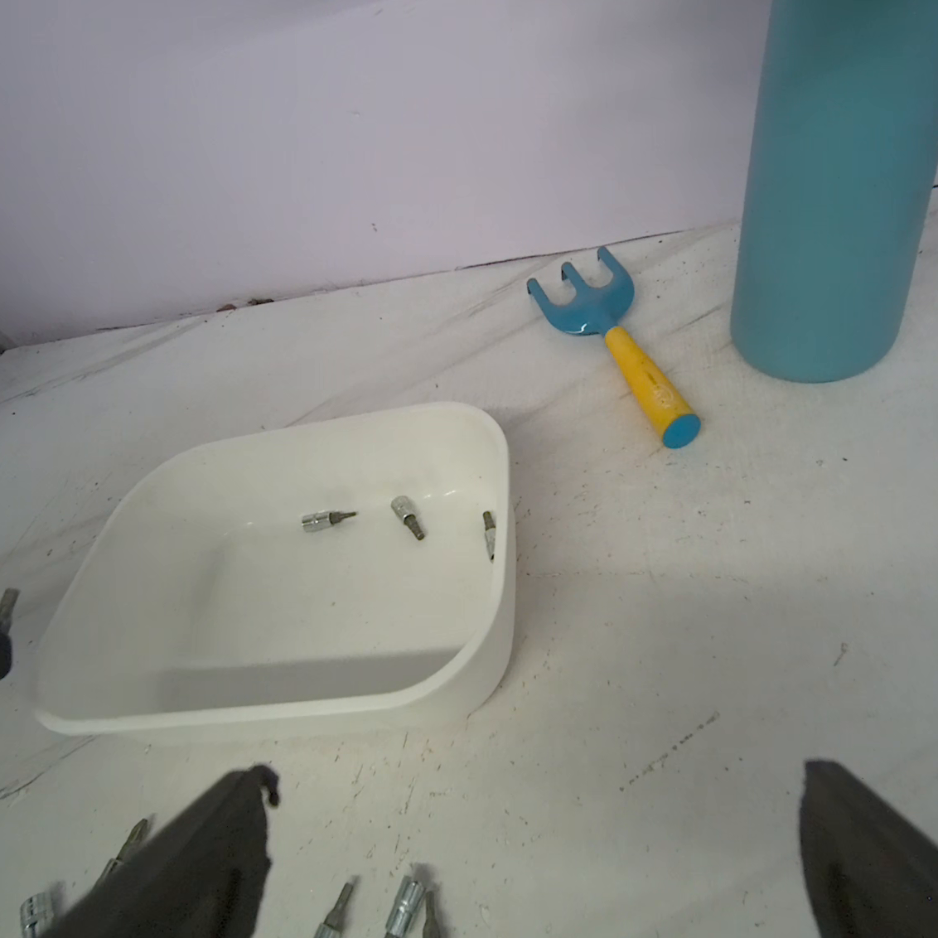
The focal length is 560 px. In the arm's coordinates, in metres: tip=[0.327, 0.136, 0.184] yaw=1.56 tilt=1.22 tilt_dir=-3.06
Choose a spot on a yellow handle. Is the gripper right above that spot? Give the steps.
Yellow handle: pixel (670, 414)
Spot straight below the gripper: (632, 925)
Offset right in the image ~ 0.054 m
Offset up in the image ~ 0.225 m
Image right, in the arm's axes = (cos(yaw), sin(yaw)) = (cos(1.56), sin(1.56)) = (0.011, 1.000)
Image up, in the arm's axes = (-sin(yaw), cos(yaw)) = (-1.000, 0.011)
Move = offset right * image right + offset up * image up = 0.054 * (0.011, 1.000) + 0.225 * (-1.000, 0.011) = (-0.224, 0.056) m
Target = tip + move = (0.327, 0.136) + (-0.224, 0.056) = (0.103, 0.192) m
Distance to move = sqrt((-0.224)**2 + 0.056**2) = 0.231 m
Lined up (within 0.02 m)? 0.231 >= 0.02, so no
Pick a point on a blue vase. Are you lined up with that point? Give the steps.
Blue vase: pixel (863, 51)
Spot straight below the gripper: (632, 925)
Offset right in the image ~ 0.144 m
Offset up in the image ~ 0.251 m
Image right, in the arm's axes = (cos(yaw), sin(yaw)) = (cos(1.56), sin(1.56)) = (0.011, 1.000)
Image up, in the arm's axes = (-sin(yaw), cos(yaw)) = (-1.000, 0.011)
Move = offset right * image right + offset up * image up = 0.144 * (0.011, 1.000) + 0.251 * (-1.000, 0.011) = (-0.249, 0.147) m
Target = tip + move = (0.327, 0.136) + (-0.249, 0.147) = (0.078, 0.283) m
Distance to move = sqrt((-0.249)**2 + 0.147**2) = 0.289 m
Lined up (within 0.02 m)? 0.289 >= 0.02, so no
